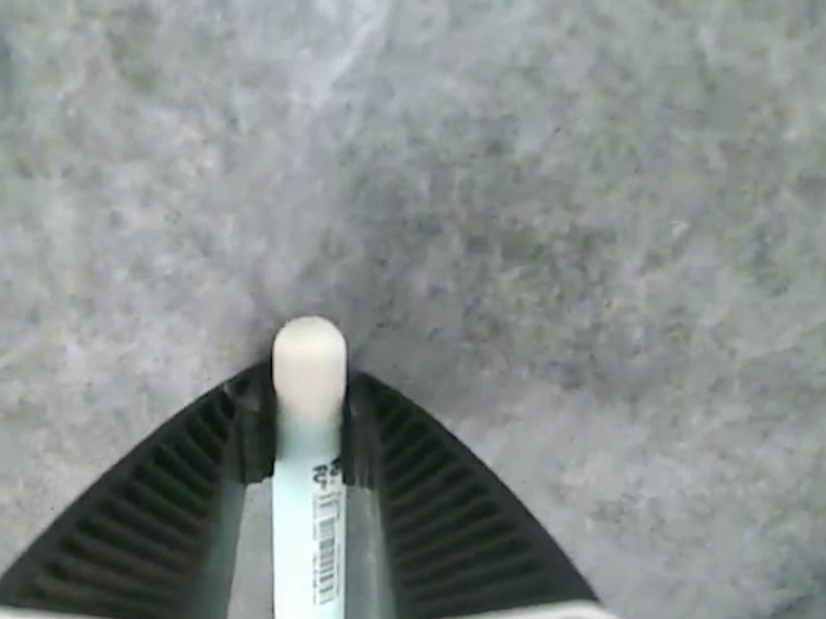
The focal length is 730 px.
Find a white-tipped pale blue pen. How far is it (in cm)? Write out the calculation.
Pixel: (310, 352)
Opposite edges: (272, 491), (344, 491)
Span in pixels = 344 - 272 = 72 px
True span ~ 1.2 cm
Distance = focal length * true span / span in pixels = 730 * 1.2 / 72 = 12.2 cm
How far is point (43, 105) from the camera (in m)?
0.106
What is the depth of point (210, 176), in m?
0.110
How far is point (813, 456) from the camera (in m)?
0.125
